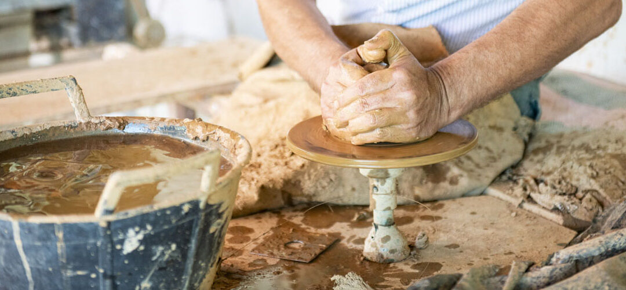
Lengthwise, the metal shaft comes in at around 14 cm.
Lengthwise, the round wooden wheel disc comes in at around 28 cm.
The round wooden wheel disc has a depth from the camera of 132 cm.
Going straight from the metal shaft near (x=383, y=217) to the round wooden wheel disc near (x=381, y=153) covers 13 cm.
